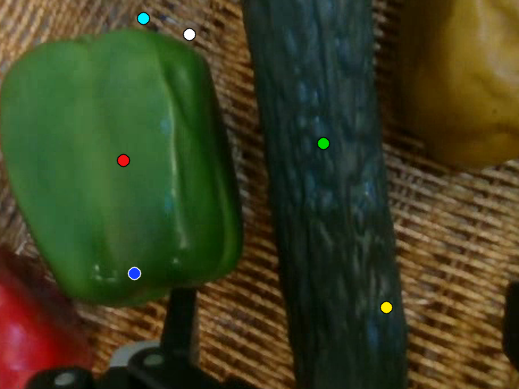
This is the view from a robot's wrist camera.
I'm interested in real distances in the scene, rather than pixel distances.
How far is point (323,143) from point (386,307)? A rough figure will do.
Approx. 2in
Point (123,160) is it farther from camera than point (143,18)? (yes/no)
No
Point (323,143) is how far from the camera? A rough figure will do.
Approx. 8in
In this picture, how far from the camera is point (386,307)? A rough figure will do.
Approx. 8in
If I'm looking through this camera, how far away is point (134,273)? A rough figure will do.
Approx. 8in
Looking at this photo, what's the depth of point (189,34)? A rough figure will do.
Approx. 11in
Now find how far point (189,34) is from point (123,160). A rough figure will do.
Approx. 4in
